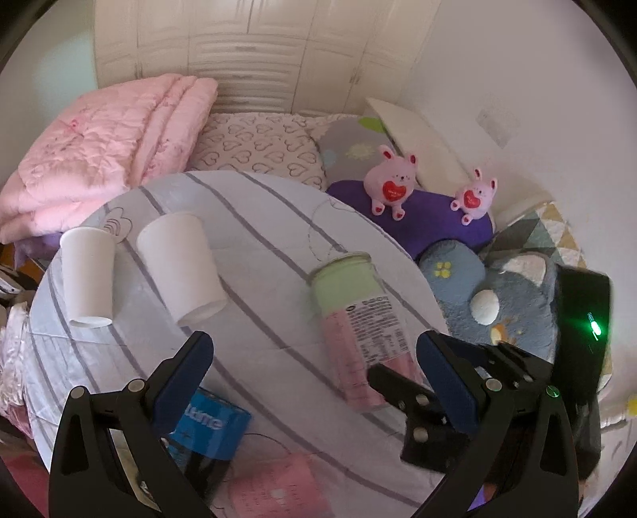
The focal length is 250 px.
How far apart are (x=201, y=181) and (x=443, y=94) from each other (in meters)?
1.530

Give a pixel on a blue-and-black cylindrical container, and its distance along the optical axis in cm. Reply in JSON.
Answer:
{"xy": [206, 434], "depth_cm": 12.1}

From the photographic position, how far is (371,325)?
0.184 metres

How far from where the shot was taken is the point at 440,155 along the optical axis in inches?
41.07

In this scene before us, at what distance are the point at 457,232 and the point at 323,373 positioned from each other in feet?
2.012

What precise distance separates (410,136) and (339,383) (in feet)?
4.069

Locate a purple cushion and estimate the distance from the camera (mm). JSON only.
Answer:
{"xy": [430, 223], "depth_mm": 608}

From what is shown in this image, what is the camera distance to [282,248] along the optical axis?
0.904 feet

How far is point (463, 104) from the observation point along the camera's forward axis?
3.127 feet

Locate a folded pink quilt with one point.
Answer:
(99, 159)

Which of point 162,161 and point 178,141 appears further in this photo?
point 178,141

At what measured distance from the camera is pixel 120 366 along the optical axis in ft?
0.550

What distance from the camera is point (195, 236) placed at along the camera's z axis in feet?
0.653

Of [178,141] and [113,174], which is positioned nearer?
[113,174]

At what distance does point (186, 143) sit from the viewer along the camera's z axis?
72.1cm

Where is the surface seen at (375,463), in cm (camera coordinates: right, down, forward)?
(6.1, 19.5, 17.3)

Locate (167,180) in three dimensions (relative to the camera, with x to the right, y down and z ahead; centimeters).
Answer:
(-20.5, -11.5, 28.9)

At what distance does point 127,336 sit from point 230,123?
126.8 centimetres

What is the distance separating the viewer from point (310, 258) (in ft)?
0.908

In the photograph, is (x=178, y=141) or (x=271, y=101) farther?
(x=271, y=101)
